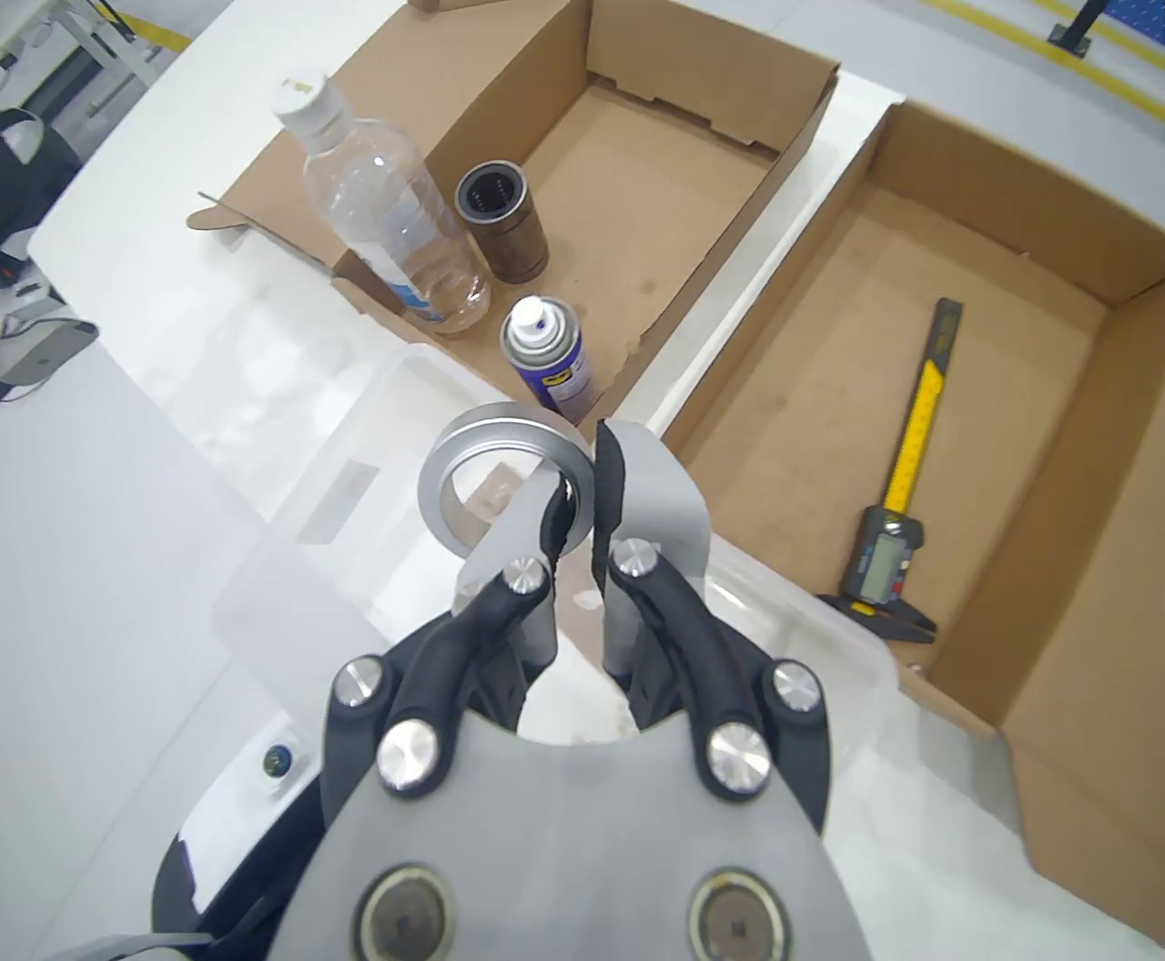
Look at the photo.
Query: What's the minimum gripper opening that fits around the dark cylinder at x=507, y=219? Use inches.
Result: About 1.9 inches.
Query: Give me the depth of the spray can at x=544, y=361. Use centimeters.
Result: About 23.2 centimeters.
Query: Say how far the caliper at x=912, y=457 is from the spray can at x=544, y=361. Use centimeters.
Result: About 24.1 centimeters.
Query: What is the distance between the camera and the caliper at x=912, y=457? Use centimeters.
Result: About 27.3 centimeters.
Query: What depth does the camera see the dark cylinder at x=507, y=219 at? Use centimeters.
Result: About 28.6 centimeters.
